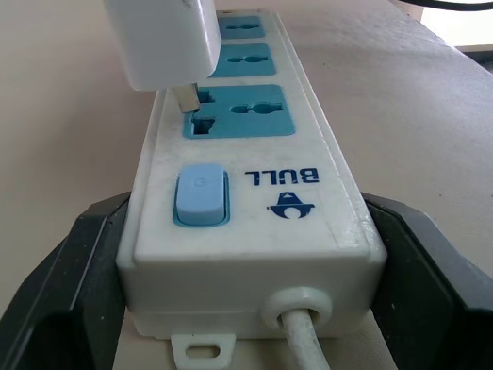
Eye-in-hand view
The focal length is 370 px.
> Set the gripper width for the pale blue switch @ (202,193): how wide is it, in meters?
0.012 meters
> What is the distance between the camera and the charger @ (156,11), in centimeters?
8.5 centimeters
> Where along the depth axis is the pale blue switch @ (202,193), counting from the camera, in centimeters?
8.8 centimeters
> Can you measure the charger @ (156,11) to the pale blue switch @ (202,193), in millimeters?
43 millimeters
